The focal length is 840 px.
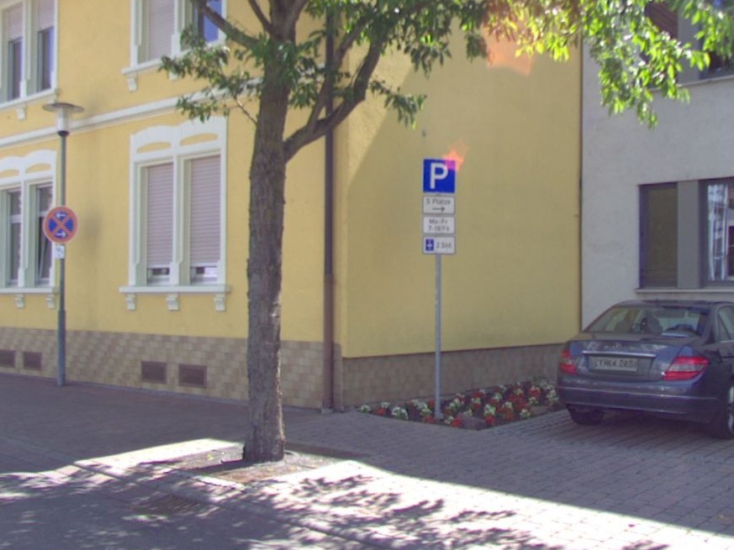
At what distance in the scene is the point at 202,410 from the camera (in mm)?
10212

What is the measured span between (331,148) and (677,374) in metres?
4.76

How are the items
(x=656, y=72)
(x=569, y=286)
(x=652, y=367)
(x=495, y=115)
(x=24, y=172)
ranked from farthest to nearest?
(x=24, y=172)
(x=569, y=286)
(x=495, y=115)
(x=652, y=367)
(x=656, y=72)

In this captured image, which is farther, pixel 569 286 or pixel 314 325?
pixel 569 286

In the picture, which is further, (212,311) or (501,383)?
(501,383)

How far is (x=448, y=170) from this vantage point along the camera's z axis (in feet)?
33.2

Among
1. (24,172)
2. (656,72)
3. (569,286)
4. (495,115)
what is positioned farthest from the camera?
(24,172)

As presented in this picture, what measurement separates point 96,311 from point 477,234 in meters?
6.27

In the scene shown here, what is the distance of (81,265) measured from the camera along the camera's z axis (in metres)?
14.0

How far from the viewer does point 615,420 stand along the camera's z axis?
31.3 feet

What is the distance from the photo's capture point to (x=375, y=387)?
35.0 ft

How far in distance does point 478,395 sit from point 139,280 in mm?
5508

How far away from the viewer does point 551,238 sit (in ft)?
45.3

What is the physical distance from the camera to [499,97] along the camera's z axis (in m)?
12.8

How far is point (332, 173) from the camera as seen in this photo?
34.0ft

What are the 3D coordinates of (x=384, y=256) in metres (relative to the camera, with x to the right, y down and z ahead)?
(0.23, -0.22, 10.70)

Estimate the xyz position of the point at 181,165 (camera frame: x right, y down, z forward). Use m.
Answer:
(-2.73, -1.56, 12.41)

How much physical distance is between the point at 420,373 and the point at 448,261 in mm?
1574

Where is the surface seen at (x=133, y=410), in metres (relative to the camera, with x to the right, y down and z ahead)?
(-2.86, 1.62, 10.34)

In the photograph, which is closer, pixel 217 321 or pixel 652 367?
pixel 652 367

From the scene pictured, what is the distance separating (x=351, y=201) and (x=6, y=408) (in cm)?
512

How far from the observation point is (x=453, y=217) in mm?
10103

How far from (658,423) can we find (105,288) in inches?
340
